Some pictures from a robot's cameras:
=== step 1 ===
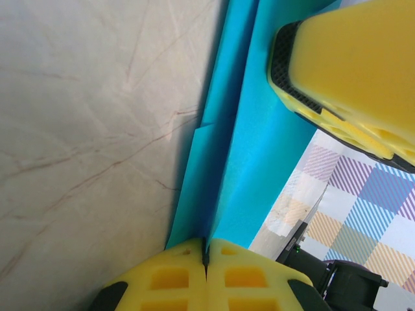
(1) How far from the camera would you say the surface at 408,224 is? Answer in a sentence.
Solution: The z-distance from the camera to the surface at 408,224 is 23.3 in.
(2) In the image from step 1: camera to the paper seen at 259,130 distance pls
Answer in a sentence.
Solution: From where the picture was taken, the paper seen at 259,130 is about 3.4 in away.
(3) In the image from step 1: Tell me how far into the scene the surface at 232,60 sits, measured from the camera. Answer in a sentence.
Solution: Measured from the camera, the surface at 232,60 is 2.4 in away.
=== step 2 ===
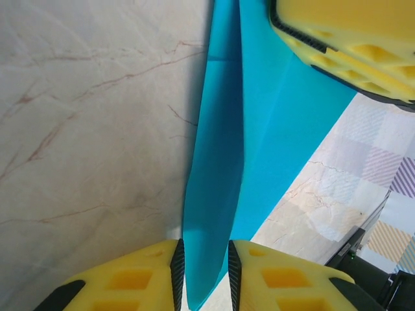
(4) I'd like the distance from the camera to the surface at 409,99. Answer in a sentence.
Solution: In camera coordinates, the surface at 409,99 has a depth of 3.5 in.
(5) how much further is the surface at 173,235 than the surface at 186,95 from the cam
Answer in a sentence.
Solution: From the viewpoint, the surface at 173,235 is farther than the surface at 186,95 by approximately 0.8 in.
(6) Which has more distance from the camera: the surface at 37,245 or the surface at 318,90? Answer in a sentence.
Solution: Of the pair the surface at 318,90 and the surface at 37,245, the one farther out is the surface at 318,90.
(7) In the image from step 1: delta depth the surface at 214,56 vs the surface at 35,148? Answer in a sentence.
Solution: Relative to the surface at 35,148, the surface at 214,56 is further back by 1.0 in.
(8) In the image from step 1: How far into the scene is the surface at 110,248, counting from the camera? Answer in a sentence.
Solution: Measured from the camera, the surface at 110,248 is 2.3 in away.
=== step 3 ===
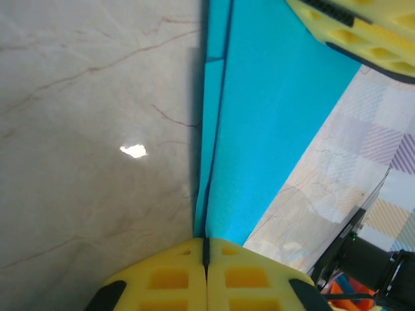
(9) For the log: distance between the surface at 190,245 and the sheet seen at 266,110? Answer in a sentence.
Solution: The sheet seen at 266,110 lies at a distance from the surface at 190,245 of about 2.0 in.
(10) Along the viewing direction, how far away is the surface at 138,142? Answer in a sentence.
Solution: Measured from the camera, the surface at 138,142 is 2.2 in away.
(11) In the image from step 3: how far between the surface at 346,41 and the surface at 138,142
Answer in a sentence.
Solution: The distance separating the surface at 346,41 and the surface at 138,142 is roughly 2.6 in.
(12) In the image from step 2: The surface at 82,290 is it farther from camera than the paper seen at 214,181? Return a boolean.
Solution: False
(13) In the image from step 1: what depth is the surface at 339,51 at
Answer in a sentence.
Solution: The range from the camera to the surface at 339,51 is 2.1 in.
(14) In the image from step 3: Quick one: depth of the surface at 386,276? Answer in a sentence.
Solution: The surface at 386,276 lies at roughly 13.6 in from the camera.
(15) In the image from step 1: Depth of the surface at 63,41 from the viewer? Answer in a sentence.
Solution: By my estimate, the surface at 63,41 is 1.3 in from the camera.
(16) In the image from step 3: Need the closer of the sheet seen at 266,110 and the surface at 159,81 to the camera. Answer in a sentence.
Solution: Comparing how far the sheet seen at 266,110 and the surface at 159,81 are from the camera, the nearer is the surface at 159,81.
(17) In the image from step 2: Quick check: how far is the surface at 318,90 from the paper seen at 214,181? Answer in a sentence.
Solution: The paper seen at 214,181 lies at a distance from the surface at 318,90 of about 2.5 in.
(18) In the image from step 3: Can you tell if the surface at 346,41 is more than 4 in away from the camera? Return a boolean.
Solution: False
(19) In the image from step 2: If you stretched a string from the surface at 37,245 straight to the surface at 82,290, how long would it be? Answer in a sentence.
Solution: The surface at 37,245 and the surface at 82,290 are 0.6 in apart.
